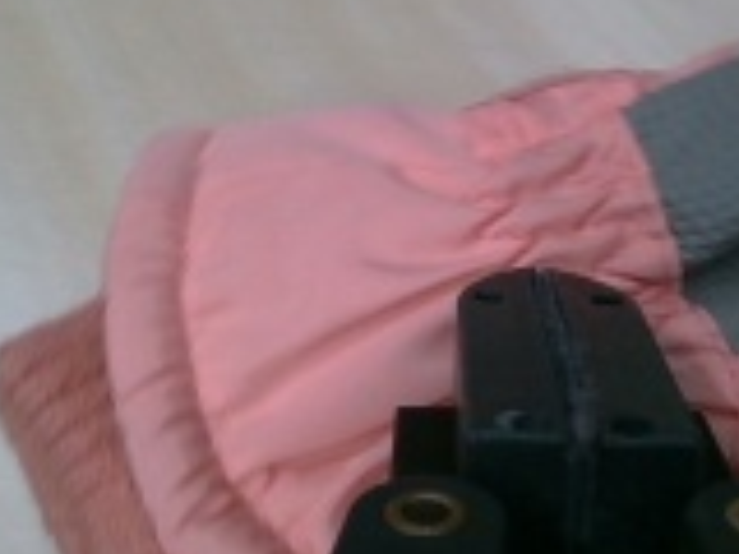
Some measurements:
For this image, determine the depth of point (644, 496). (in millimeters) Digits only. 74
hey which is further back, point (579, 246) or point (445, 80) point (445, 80)
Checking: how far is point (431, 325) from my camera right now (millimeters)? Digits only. 133
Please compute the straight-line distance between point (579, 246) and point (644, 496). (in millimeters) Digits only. 69
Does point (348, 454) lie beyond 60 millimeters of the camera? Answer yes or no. Yes
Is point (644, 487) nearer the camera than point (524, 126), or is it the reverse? point (644, 487)
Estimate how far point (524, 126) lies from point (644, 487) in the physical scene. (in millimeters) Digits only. 86
